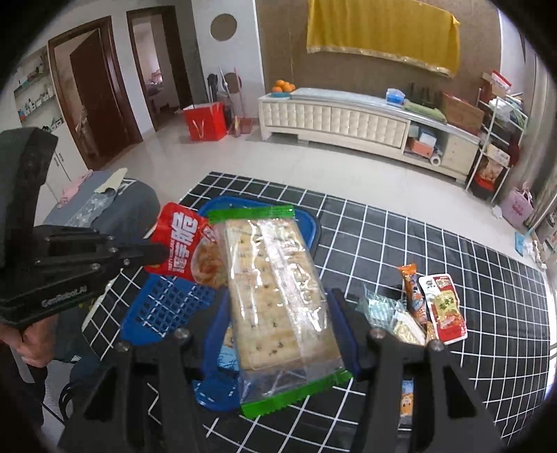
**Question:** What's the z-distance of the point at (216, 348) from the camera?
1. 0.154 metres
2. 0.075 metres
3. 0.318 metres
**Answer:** 2

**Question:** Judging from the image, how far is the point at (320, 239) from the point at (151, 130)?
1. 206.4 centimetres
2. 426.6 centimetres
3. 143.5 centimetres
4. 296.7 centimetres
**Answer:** 4

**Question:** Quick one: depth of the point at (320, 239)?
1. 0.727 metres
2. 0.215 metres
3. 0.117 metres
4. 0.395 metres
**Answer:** 4

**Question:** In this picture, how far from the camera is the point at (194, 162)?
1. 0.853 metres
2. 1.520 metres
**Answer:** 2

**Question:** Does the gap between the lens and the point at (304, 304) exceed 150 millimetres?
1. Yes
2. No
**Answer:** 2

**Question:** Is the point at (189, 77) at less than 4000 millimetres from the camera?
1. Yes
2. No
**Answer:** 1

